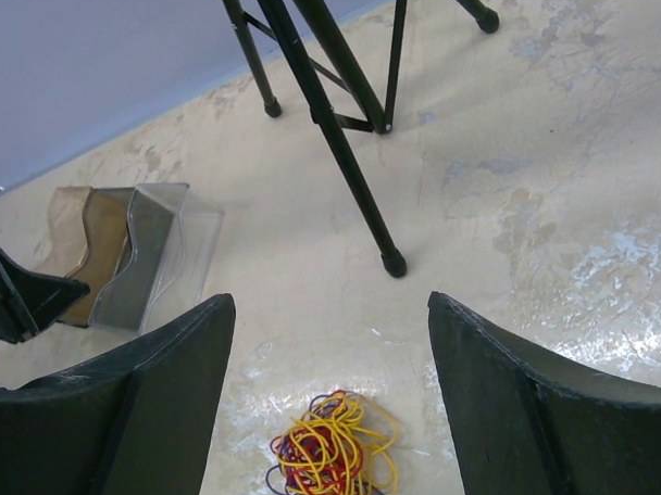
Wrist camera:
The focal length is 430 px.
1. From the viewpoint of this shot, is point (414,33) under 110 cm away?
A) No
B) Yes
B
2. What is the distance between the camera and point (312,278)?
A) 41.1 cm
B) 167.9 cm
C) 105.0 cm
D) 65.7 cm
A
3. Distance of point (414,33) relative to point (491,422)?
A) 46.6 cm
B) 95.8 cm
A
